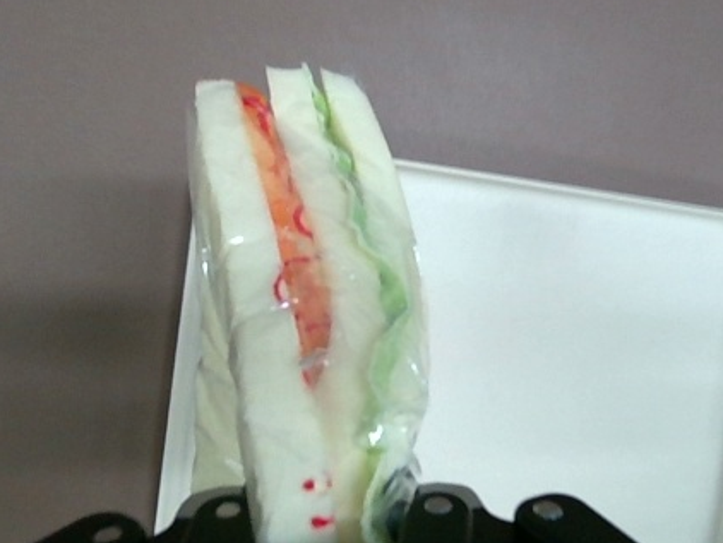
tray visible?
Yes.

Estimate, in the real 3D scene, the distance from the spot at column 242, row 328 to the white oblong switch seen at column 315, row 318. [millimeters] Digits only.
Not in the image.

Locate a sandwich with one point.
column 302, row 357

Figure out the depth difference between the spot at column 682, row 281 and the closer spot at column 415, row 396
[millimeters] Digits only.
305

